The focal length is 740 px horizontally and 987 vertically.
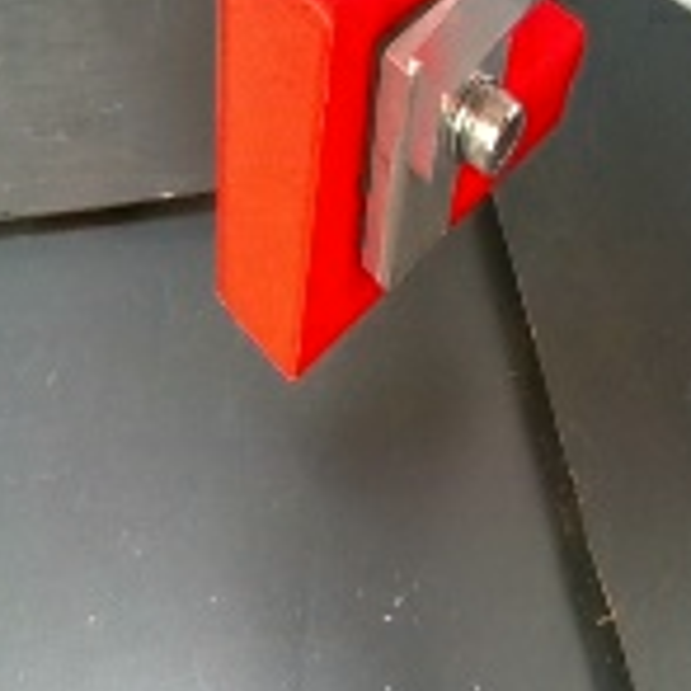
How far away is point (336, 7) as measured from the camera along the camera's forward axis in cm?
11.1

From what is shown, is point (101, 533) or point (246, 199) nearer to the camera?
point (246, 199)

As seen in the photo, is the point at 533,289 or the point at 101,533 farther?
the point at 533,289

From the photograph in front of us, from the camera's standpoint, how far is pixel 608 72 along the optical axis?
0.737 ft

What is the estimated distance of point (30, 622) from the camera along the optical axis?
186 millimetres

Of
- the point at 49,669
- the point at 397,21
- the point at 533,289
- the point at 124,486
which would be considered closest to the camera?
the point at 397,21

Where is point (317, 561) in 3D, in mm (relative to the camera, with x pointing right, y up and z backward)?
(-8, -44, -199)

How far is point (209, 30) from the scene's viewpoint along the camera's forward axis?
0.756 ft

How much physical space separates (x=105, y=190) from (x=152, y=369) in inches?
1.97

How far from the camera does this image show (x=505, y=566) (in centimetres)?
20.2

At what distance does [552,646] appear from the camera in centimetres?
19.3

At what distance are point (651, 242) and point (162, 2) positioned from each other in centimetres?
15.4

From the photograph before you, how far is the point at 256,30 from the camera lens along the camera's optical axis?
119 millimetres

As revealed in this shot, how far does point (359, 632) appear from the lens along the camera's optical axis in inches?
7.54

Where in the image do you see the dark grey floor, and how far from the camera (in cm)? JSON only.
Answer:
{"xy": [133, 622], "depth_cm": 18.8}

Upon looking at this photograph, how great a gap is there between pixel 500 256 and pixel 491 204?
0.017 m

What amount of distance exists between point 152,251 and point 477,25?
0.490 feet

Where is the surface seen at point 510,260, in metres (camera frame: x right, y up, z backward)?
(0.053, 0.021, -0.244)
